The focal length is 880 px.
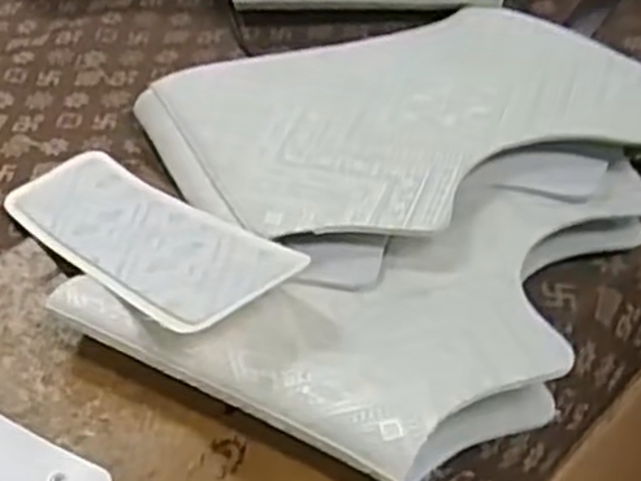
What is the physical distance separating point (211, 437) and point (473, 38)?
40.8 centimetres

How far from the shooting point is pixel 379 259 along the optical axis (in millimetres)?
530

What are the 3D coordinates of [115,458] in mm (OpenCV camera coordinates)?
(-108, 115, 453)

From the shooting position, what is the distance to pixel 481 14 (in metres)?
0.752

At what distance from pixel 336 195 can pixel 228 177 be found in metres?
0.074

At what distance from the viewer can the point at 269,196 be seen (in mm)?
552

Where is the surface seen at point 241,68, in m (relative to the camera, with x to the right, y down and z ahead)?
(-0.062, -0.134, 0.690)

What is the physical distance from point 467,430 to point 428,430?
0.033 metres

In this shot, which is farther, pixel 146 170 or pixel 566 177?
pixel 146 170

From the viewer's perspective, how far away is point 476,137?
58.1 centimetres

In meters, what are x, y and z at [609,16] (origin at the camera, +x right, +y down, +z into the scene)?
(0.247, -0.192, 0.786)

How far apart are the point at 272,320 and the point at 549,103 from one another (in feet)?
0.835

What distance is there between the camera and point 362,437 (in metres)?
0.420

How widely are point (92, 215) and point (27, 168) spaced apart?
0.378 feet

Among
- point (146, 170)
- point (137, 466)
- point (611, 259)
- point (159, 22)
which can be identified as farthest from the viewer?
point (159, 22)

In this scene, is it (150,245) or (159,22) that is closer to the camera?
(150,245)

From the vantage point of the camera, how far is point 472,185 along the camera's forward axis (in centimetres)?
56.8

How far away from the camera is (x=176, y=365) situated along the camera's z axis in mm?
463

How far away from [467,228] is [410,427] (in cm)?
16.1

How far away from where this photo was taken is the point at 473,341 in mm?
466

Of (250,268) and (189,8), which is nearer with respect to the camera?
(250,268)

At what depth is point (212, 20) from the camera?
82.0cm

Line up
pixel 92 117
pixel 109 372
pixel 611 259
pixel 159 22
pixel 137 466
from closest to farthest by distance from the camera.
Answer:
pixel 137 466
pixel 109 372
pixel 611 259
pixel 92 117
pixel 159 22
